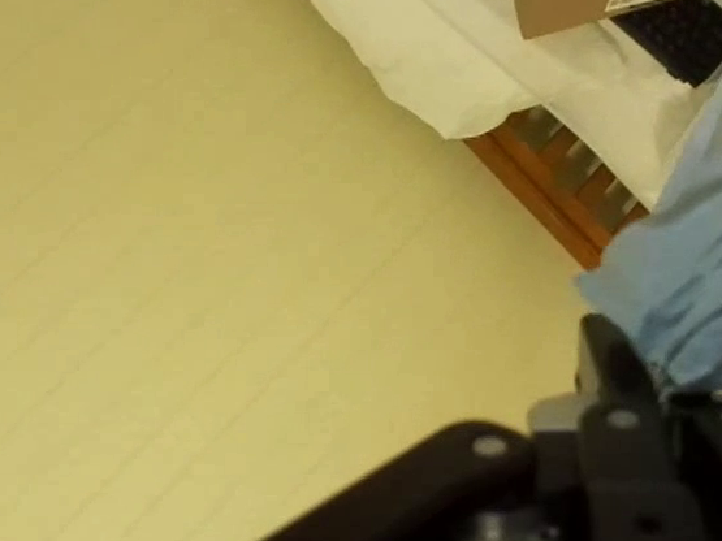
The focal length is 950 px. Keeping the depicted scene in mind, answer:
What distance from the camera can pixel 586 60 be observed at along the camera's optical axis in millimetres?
1288

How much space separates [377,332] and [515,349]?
25.6cm

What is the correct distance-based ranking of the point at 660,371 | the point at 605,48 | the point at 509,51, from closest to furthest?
1. the point at 660,371
2. the point at 509,51
3. the point at 605,48

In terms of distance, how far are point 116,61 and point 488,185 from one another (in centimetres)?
64.8

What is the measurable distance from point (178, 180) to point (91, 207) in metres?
0.136

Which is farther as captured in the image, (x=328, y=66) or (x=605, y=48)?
(x=328, y=66)

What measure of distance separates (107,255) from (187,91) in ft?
0.953

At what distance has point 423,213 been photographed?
1.652 meters

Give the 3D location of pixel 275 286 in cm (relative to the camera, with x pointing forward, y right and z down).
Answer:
(156.5, -13.6, 2.6)

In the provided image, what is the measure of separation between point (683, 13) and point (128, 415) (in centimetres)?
97.6

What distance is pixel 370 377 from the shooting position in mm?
1591

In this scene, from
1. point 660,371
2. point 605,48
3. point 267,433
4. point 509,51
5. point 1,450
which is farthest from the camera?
point 267,433

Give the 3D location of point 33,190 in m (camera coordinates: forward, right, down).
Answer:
(1.483, -0.484, -0.120)

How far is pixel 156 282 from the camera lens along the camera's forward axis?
1515 mm

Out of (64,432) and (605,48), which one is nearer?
(605,48)

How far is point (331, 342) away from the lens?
5.182 ft

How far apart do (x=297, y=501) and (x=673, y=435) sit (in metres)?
1.455

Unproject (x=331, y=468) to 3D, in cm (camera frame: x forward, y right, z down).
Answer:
(155.3, -4.5, 32.0)

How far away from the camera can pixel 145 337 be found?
150.1 centimetres

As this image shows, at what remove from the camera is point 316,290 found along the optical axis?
1584 mm

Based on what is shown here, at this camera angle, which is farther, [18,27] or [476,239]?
[476,239]

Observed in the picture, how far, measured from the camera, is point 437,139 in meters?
1.669

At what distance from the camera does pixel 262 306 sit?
61.27 inches
